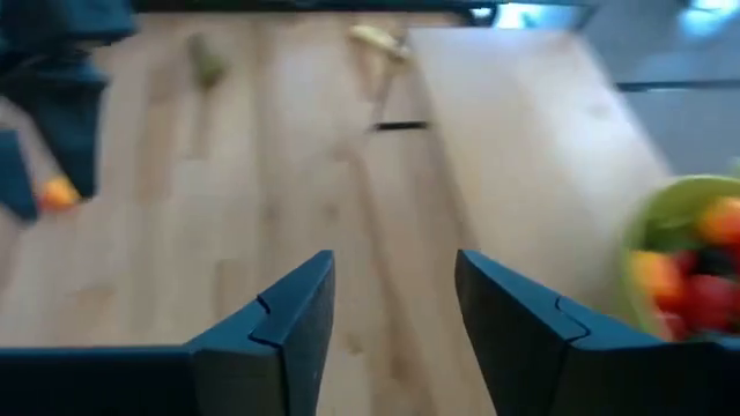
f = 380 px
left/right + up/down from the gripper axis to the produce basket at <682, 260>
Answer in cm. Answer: The gripper should go 16.8 cm right and 4.8 cm down.
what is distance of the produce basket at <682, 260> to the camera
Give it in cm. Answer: Close to 21.2 cm.
